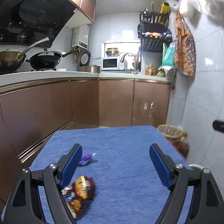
From the look of it, the blue cloth at pixel (126, 180) is 26.1 cm from the camera.
The distance from the camera to the surface at (52, 87) is 57.7 cm.
The surface at (80, 48) lies at roughly 145.4 cm from the camera.
The estimated distance from the blue cloth at pixel (126, 180) to the small crumpled purple wrapper at pixel (86, 157) is 15.1 cm.
In camera coordinates, the surface at (62, 78) has a depth of 65.3 cm.
Taking depth into account, the surface at (80, 48) and the surface at (197, 114) are 180.6 cm apart.
Checking the surface at (72, 109) against the surface at (162, 189), the farther from the camera turns out to be the surface at (72, 109).
